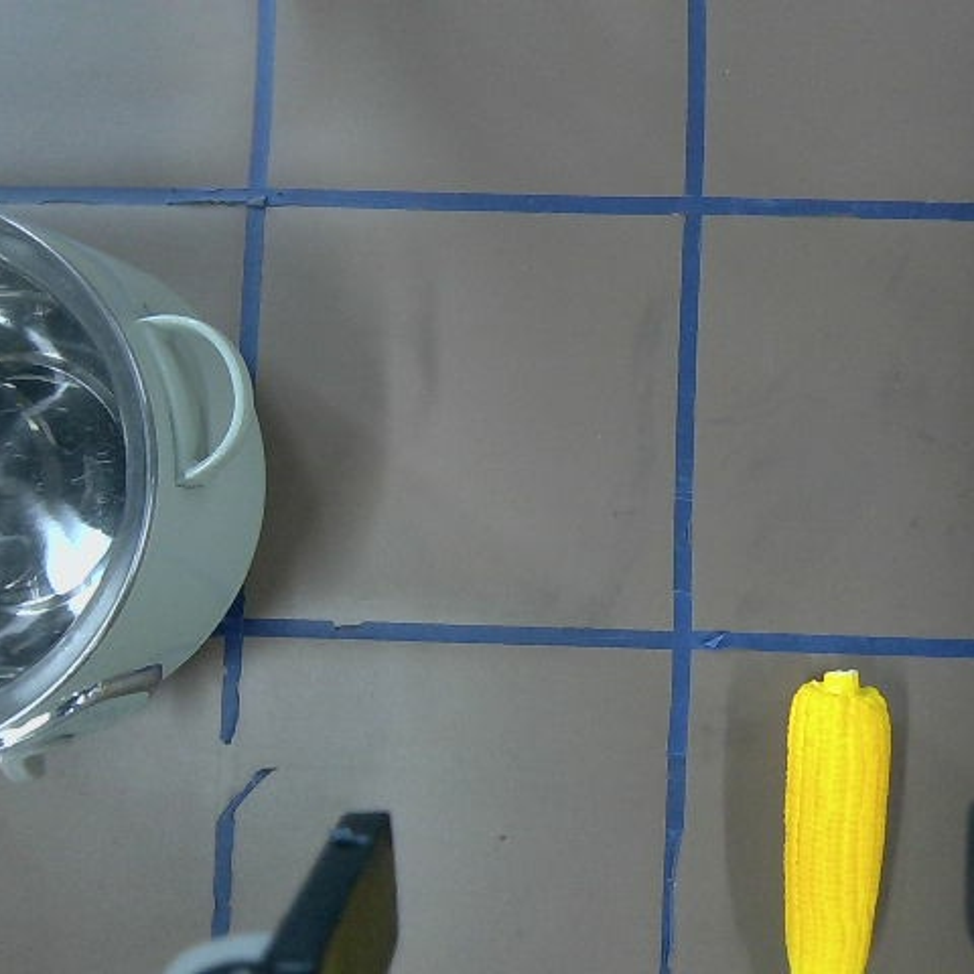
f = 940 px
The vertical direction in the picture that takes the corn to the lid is up.
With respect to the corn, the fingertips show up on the left side of the frame.
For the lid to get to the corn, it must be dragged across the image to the right.
